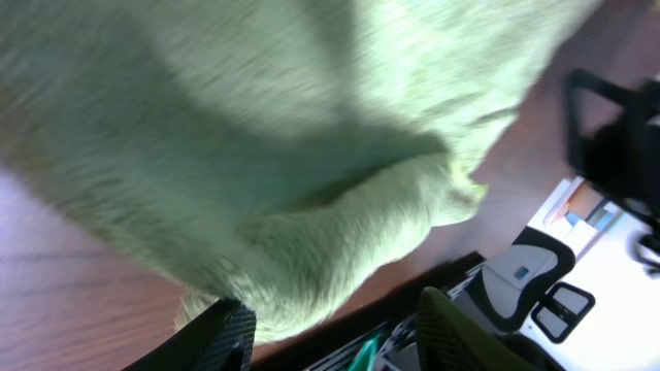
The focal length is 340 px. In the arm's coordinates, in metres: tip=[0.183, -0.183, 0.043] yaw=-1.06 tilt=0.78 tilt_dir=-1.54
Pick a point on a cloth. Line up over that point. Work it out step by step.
Cloth: at (258, 135)
Spot straight below the gripper: (229, 194)
Gap right in the picture ≈ 0.015 m
Gap up in the picture ≈ 0.020 m
Picture right, in the arm's axes = (cos(yaw), sin(yaw)) = (cos(-1.06), sin(-1.06)) = (0.489, -0.872)
Picture up, in the arm's axes = (-sin(yaw), cos(yaw)) = (0.872, 0.489)
Move = gap right × picture right + gap up × picture up = 0.015 × (0.489, -0.872) + 0.020 × (0.872, 0.489) = (0.025, -0.003) m
Goal = tip + move = (0.183, -0.183) + (0.025, -0.003) = (0.208, -0.186) m
Length of the move = √(0.025² + (-0.003)²) = 0.025 m
Already lined up (within 0.02 m)? 0.025 ≥ 0.02, so no
